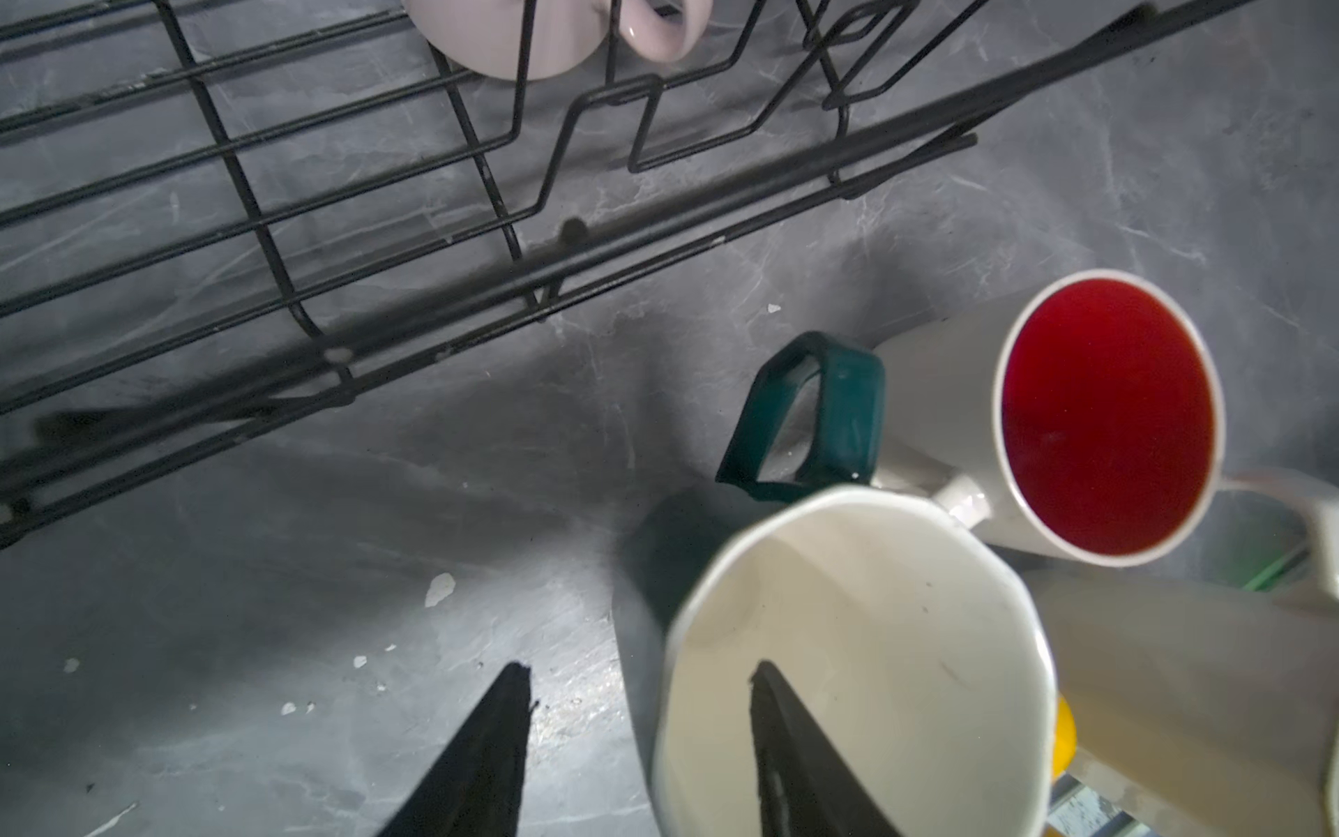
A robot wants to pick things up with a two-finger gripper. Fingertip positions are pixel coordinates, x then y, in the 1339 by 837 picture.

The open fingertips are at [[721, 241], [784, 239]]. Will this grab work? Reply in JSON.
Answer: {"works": false, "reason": "too_narrow"}

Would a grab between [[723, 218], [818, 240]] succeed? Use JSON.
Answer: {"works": false, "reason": "slips"}

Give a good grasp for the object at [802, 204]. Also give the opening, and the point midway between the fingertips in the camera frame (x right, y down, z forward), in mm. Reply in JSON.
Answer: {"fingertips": [[739, 206], [766, 273]], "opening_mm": 29, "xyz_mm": [47, -73, 198]}

